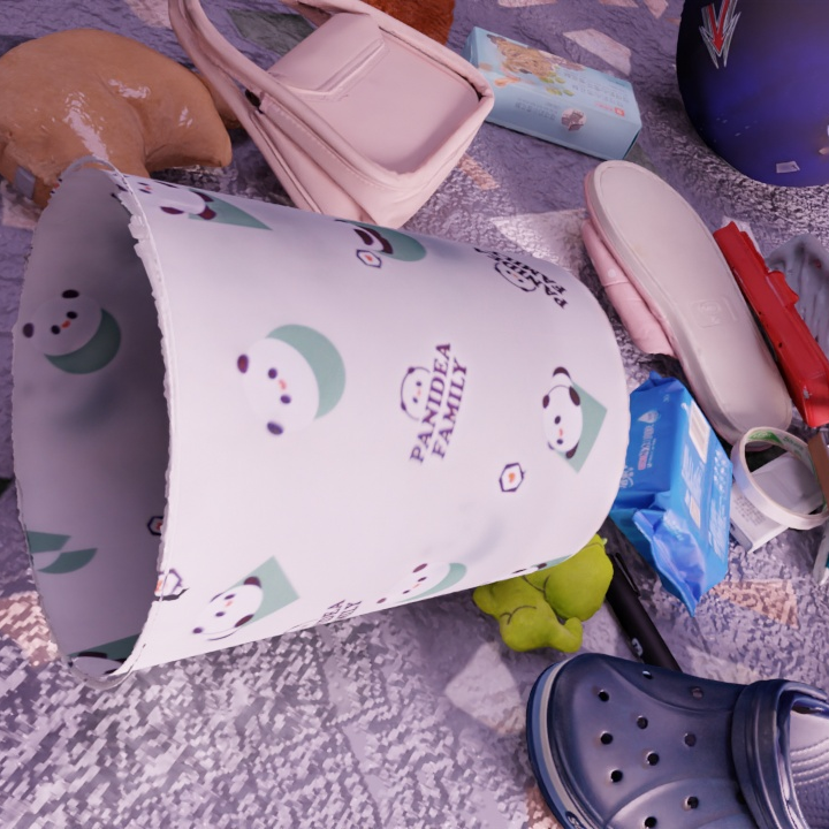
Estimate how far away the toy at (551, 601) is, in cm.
64.3
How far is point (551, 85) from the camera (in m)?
0.979
